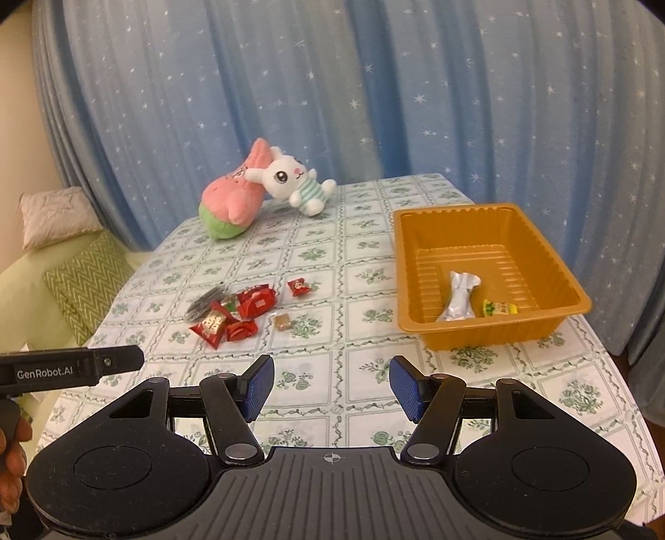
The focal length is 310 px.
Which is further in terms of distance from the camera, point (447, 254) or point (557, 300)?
point (447, 254)

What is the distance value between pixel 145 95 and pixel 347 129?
2.674ft

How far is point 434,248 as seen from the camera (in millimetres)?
489

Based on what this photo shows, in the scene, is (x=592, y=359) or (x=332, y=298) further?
(x=332, y=298)

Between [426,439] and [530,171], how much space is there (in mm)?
947

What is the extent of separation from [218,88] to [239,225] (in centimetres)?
58.9

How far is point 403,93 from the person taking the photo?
0.727 m

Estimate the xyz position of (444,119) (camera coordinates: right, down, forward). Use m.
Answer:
(0.311, -0.463, 0.726)

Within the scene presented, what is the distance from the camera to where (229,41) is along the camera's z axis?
2.332ft

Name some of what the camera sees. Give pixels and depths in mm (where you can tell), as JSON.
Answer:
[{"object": "silver wrapper", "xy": [459, 297], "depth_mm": 352}, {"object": "small yellow-green candy", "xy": [499, 308]}, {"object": "orange plastic tray", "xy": [416, 266]}]

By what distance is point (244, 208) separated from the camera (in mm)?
600

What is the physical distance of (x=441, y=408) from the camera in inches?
2.93

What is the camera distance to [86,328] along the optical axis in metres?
1.035

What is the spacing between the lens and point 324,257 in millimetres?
529

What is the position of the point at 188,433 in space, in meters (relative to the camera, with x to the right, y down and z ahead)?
(-0.159, 0.162, 0.293)

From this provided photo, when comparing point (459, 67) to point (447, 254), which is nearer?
point (447, 254)

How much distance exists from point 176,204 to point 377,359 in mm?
1165

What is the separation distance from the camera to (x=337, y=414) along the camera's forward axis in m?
0.291
